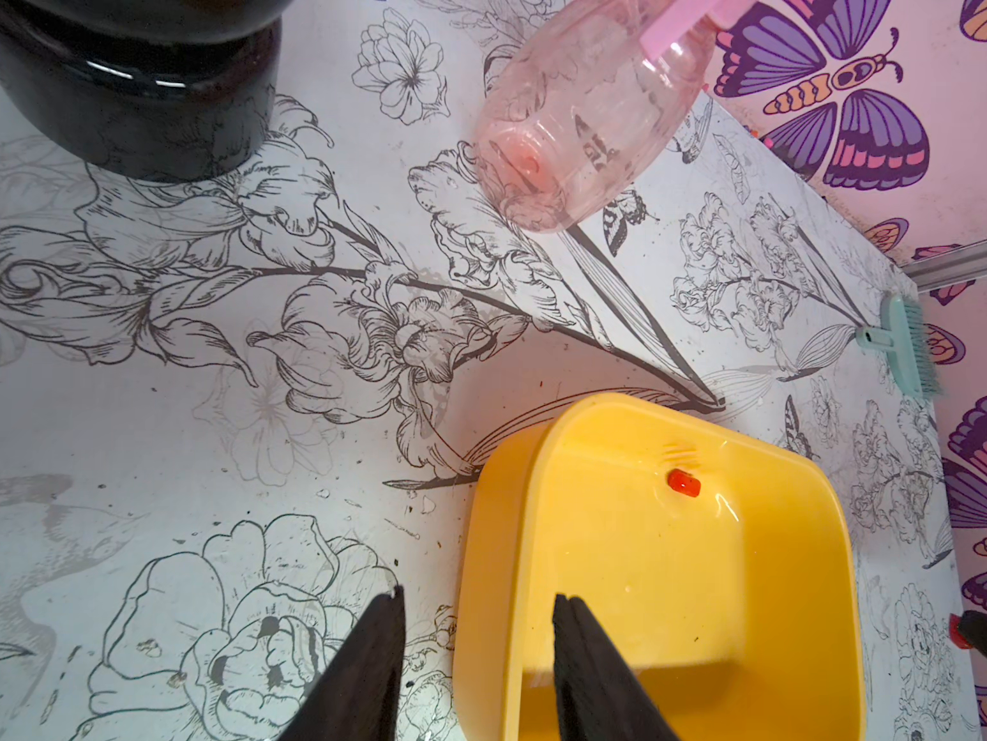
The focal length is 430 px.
The end effector reaches the glossy black vase at (159, 110) with its fingertips after moving 104 millimetres left, 98 millimetres up and 98 millimetres forward.
The end effector reaches the pink spray bottle with its fingertips after moving 49 millimetres right, 105 millimetres up and 155 millimetres forward.
